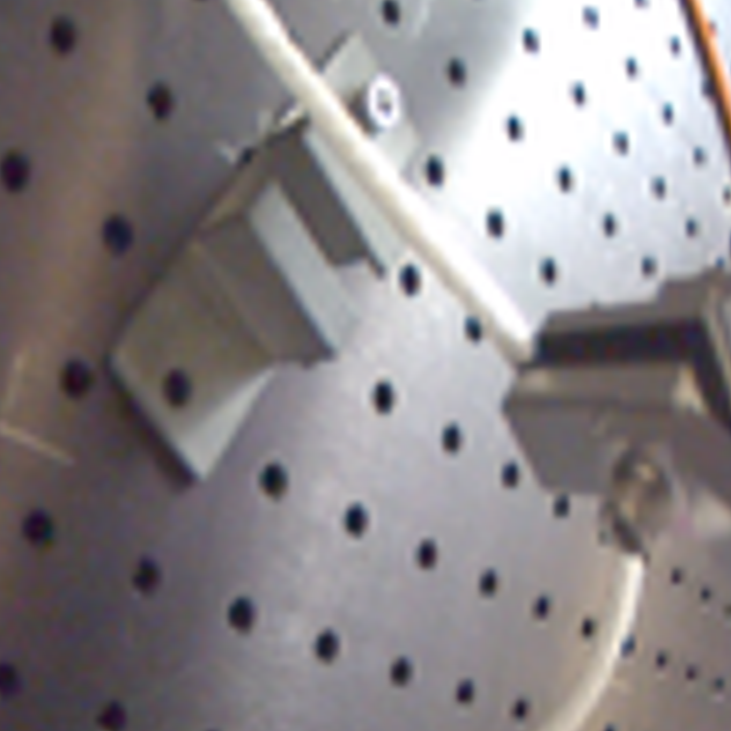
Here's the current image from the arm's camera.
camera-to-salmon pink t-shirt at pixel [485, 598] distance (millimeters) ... no salmon pink t-shirt in this image
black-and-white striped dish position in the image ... no black-and-white striped dish in view
the fixture at pixel [247, 299] camera distance (millimeters) ... 164
depth reading for pixel [335, 727] (millimeters) ... 188
